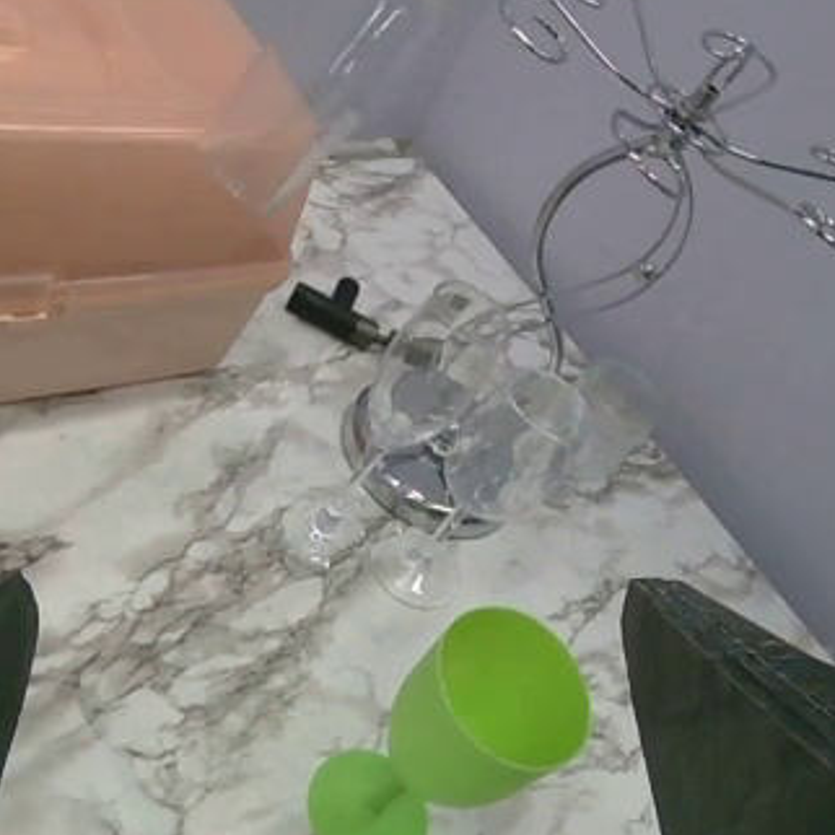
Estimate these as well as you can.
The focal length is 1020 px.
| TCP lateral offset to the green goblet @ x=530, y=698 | Right by 3 in |
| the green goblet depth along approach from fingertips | 6 in |
